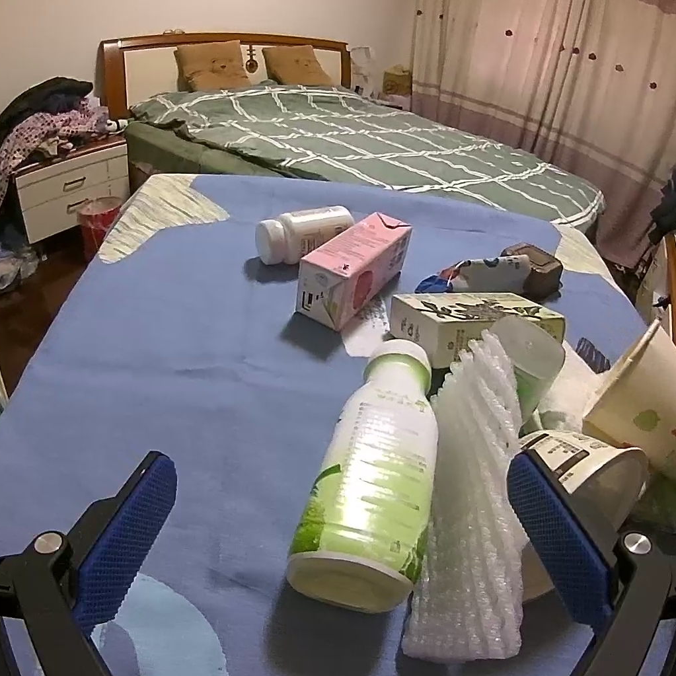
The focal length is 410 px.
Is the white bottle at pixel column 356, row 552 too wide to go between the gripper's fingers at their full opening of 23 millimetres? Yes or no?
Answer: yes
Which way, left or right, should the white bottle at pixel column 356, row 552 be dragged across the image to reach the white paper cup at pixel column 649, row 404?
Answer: right
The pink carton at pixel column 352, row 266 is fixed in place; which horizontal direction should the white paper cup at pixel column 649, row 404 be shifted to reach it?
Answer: left
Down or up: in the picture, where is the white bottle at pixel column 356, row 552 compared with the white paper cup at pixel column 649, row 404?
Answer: down
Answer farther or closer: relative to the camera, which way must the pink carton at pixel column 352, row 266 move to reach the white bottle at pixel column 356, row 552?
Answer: closer
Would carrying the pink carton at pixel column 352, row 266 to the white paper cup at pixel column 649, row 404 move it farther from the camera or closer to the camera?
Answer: closer
